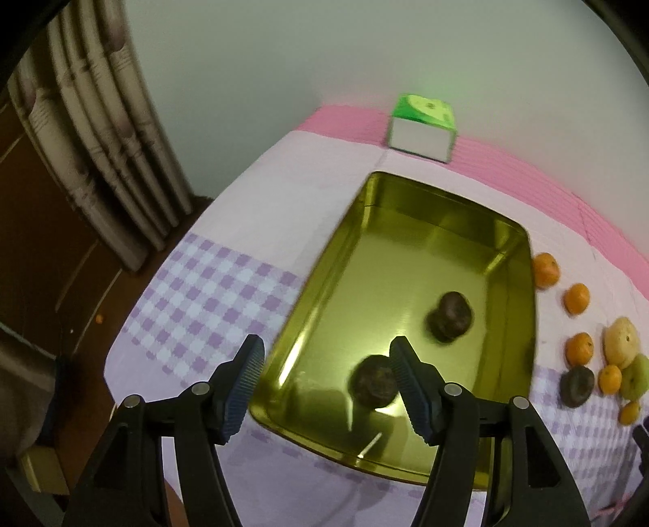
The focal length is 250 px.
A straight line from the surface at column 196, row 453 to the surface at column 243, row 119 would be 0.701 m long.
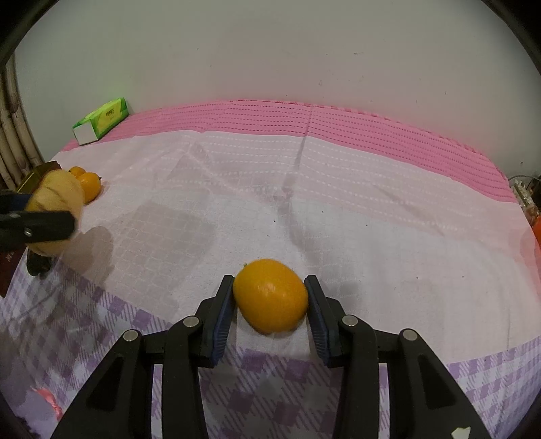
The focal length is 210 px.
A straight line from the surface at column 245, row 142 to the surface at column 255, row 339 would be 0.221 m long.
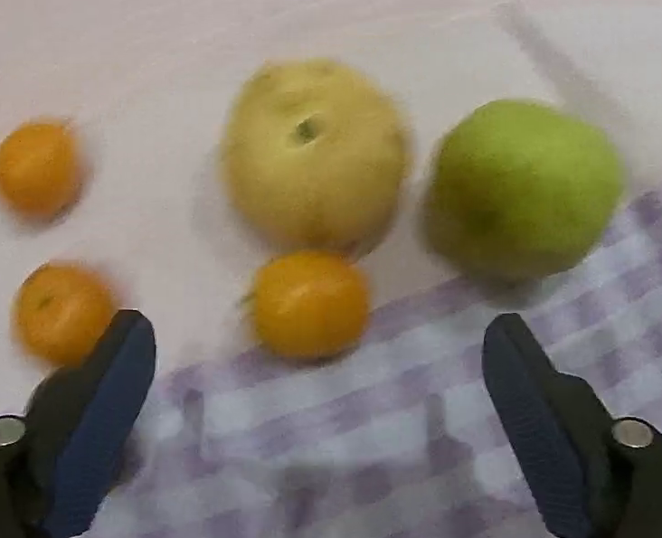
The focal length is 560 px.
A straight line from the surface at column 355, row 378 to the surface at column 274, row 250 would be 0.057 m long.
